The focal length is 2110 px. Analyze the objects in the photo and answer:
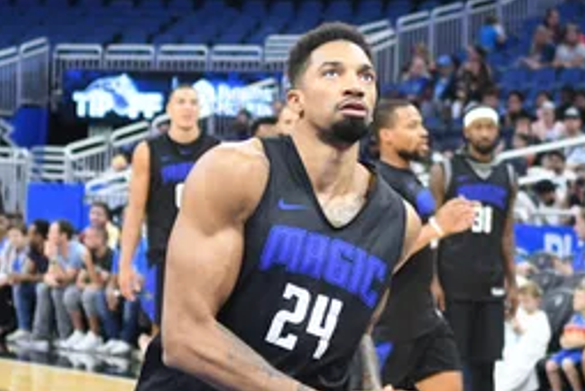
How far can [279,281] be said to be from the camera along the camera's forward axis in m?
4.60

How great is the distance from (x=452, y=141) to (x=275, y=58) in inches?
228

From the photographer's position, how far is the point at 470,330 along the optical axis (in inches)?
408

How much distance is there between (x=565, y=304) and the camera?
14.4m

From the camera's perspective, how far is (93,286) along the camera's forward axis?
1871 cm

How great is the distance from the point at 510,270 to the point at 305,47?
5816mm

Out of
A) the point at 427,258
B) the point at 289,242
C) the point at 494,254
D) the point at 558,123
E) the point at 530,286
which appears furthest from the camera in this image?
the point at 558,123

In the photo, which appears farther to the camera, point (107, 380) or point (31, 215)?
point (31, 215)

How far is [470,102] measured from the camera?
72.4 feet

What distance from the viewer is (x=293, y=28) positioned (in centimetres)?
2812

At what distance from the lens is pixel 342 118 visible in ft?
15.1

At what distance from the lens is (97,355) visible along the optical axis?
18186mm

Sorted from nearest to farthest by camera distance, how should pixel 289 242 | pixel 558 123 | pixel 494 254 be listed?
pixel 289 242 < pixel 494 254 < pixel 558 123

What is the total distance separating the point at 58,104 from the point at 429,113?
290 inches

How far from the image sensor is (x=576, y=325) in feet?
45.1

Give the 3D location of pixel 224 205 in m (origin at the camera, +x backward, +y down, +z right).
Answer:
(-4.55, 0.02, -0.15)

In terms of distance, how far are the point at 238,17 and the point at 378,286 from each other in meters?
24.5

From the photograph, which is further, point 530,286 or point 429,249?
point 530,286

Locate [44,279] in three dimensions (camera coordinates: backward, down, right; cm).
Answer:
(-1930, 76, -225)

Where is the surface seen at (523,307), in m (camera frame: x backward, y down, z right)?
(-14.05, 0.74, 1.54)

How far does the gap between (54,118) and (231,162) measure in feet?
77.8

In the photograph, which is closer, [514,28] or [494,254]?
[494,254]

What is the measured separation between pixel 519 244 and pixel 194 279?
1227 centimetres
